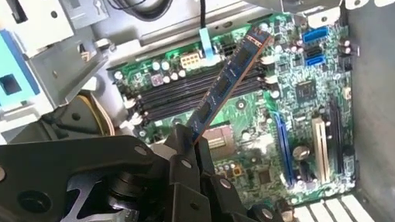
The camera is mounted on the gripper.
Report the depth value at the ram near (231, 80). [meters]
0.140 m
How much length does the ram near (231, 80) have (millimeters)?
55 mm
